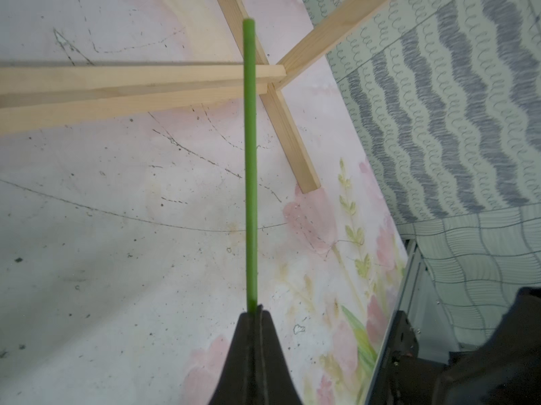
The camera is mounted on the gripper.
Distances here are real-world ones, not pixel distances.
Operator: Estimate the distance that separates the spot at pixel (144, 120) and the spot at pixel (212, 191). No need to be exact.
Robot: About 79 mm apart.
Operator: How far away does the spot at pixel (131, 382) sit from the point where this was shot? No need to be exact.
Robot: It's roughly 136 mm from the lens.
Operator: Can you tell how far the spot at pixel (398, 206) is from the camera? No need to be exact.
Robot: It's 572 mm away.
Operator: Say the depth of the spot at pixel (212, 191). No need to be exact.
Robot: Approximately 208 mm.
Operator: depth of the spot at pixel (425, 383)
No need to be exact.
Robot: The depth is 291 mm.
Operator: What depth would a depth sensor at the camera report for the spot at pixel (144, 120)? No need to be exact.
Robot: 176 mm.
Operator: Distance from the spot at pixel (131, 382) to the spot at pixel (398, 206)? No need to be exact.
Robot: approx 592 mm
Operator: Need depth of the spot at pixel (66, 131) from the camera. No need to be exact.
Robot: It's 138 mm away.
